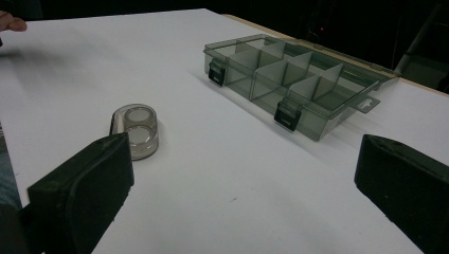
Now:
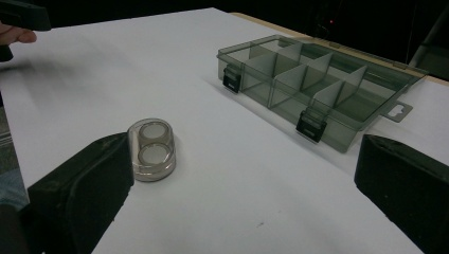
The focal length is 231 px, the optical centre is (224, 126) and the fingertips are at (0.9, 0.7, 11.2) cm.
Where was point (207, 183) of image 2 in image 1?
[186, 164]
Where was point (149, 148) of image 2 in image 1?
[133, 130]
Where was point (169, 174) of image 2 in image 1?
[152, 154]
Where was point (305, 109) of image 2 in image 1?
[282, 99]
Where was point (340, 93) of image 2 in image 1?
[317, 87]
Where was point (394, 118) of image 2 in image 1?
[362, 109]
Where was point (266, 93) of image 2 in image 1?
[248, 86]
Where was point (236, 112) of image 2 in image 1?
[219, 103]
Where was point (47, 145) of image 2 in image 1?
[35, 128]
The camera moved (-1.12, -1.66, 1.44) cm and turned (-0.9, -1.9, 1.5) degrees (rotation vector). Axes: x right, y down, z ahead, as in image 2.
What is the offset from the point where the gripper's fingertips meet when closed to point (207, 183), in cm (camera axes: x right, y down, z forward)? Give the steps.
Match in image 1: (186, 164)
Lens distortion: small
Corrected for the turn = (186, 164) rotated by (0.9, 1.9, -1.5) degrees = (195, 161)
Shift in y = 161 − 183 = -22 px
Pixels from centre = 161 − 126 = 35 px
Depth = (focal length × move down − pixels from centre × move ahead) / shift = (231 × (-1.66) − 35 × 1.44) / (-22) = (-383.46 − 50.4) / (-22) = -433.86 / (-22) = 19.7 cm
Right of the camera = (x − centre x) × depth / focal length = (207 − 224) × 19.7 / 231 = -1.4 cm
Down from the camera = (y − centre y) × depth / focal length = (183 − 126) × 19.7 / 231 = 4.9 cm
Offset = (right, down, depth) − fingertips = (-1.4, 4.9, 19.7) − (0.9, 0.7, 11.2) = (-2.3, 4.2, 8.5) cm
Between the fingers? no
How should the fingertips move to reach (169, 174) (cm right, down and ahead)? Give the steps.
Match in image 1: (152, 154)
Lens distortion: small
Corrected for the turn = (152, 154) rotated by (0.9, 1.9, -1.5) degrees = (161, 152)
Shift in y = 152 − 174 = -22 px
Pixels from centre = 152 − 126 = 26 px
Depth = (focal length × move down − pixels from centre × move ahead) / shift = (231 × (-1.66) − 26 × 1.44) / (-22) = (-383.46 − 37.44) / (-22) = -420.9 / (-22) = 19.1 cm
Right of the camera = (x − centre x) × depth / focal length = (169 − 224) × 19.1 / 231 = -4.5 cm
Down from the camera = (y − centre y) × depth / focal length = (174 − 126) × 19.1 / 231 = 4.0 cm
Offset = (right, down, depth) − fingertips = (-4.5, 4.0, 19.1) − (0.9, 0.7, 11.2) = (-5.4, 3.3, 7.9) cm
Between the fingers? no
